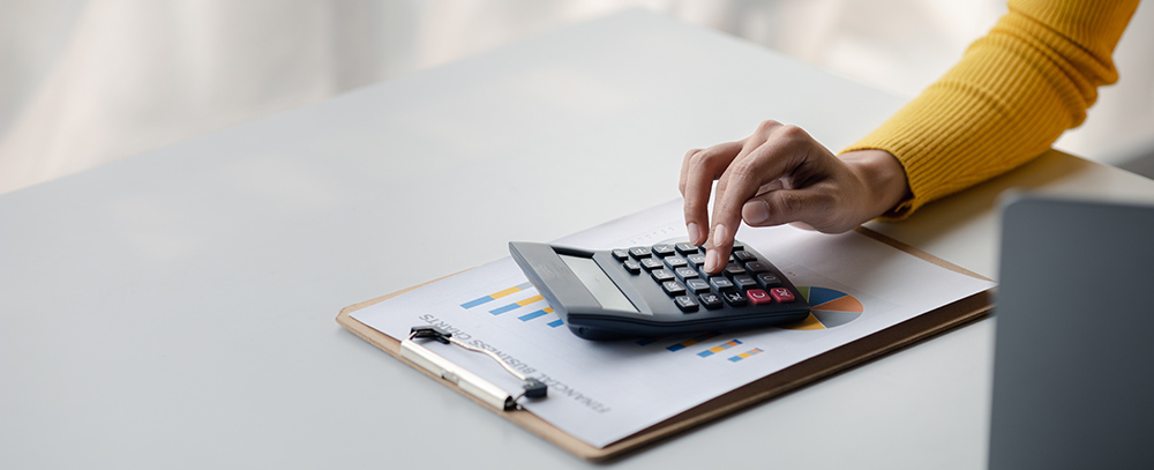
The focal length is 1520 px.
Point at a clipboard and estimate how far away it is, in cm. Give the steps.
Position in the image: (739, 394)
Opposite edges: (342, 325), (993, 306)
Span in the image = sqrt((993 - 342)**2 + (325 - 306)**2) = 651 px
Real span ~ 35.6 cm
Depth = focal length * real span / span in the image = 1520 * 35.6 / 651 = 83.1 cm
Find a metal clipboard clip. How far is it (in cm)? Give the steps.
Position in the image: (464, 374)
Opposite edges: (402, 341), (544, 397)
Span in the image = sqrt((544 - 402)**2 + (397 - 341)**2) = 153 px
Real span ~ 8.2 cm
Depth = focal length * real span / span in the image = 1520 * 8.2 / 153 = 81.5 cm
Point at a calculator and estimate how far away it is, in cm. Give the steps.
Position in the image: (657, 290)
Opposite edges: (525, 274), (807, 301)
Span in the image = sqrt((807 - 525)**2 + (301 - 274)**2) = 283 px
Real span ~ 16.1 cm
Depth = focal length * real span / span in the image = 1520 * 16.1 / 283 = 86.5 cm
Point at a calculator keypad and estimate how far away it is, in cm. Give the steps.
Position in the image: (706, 286)
Opposite edges: (614, 256), (794, 296)
Span in the image = sqrt((794 - 614)**2 + (296 - 256)**2) = 184 px
Real span ~ 10.7 cm
Depth = focal length * real span / span in the image = 1520 * 10.7 / 184 = 88.4 cm
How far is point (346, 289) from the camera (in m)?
0.93
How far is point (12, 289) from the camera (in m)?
0.93
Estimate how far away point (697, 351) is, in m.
0.84
